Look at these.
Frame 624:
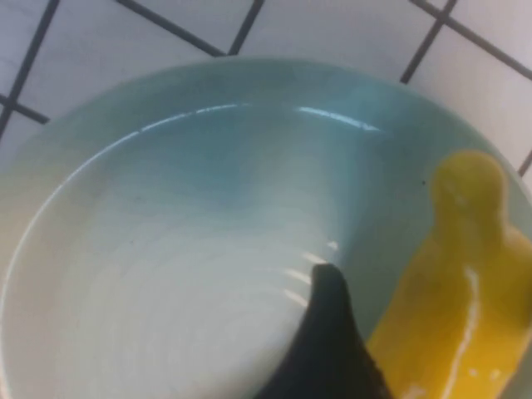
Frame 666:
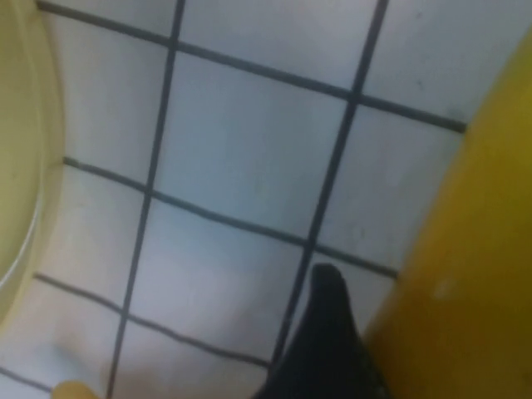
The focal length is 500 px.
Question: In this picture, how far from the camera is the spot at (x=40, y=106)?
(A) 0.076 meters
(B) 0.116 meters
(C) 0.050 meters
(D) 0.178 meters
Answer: (D)

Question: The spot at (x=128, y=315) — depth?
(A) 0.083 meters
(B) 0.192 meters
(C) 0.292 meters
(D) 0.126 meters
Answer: (B)

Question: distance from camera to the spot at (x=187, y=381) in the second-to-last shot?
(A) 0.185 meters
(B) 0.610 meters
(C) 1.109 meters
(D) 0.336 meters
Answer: (A)

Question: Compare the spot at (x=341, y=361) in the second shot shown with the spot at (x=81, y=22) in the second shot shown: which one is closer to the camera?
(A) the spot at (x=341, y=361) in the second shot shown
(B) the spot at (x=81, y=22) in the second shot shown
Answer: (A)

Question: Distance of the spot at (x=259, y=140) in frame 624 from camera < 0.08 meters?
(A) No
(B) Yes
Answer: (A)

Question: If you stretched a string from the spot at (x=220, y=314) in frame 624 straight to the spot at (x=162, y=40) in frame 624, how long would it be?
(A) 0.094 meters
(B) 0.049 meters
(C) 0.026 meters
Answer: (A)

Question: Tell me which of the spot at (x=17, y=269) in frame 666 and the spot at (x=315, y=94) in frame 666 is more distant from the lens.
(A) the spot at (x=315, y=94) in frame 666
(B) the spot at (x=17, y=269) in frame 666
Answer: (B)

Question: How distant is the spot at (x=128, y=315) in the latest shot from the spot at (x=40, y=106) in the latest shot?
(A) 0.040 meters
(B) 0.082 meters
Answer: (B)

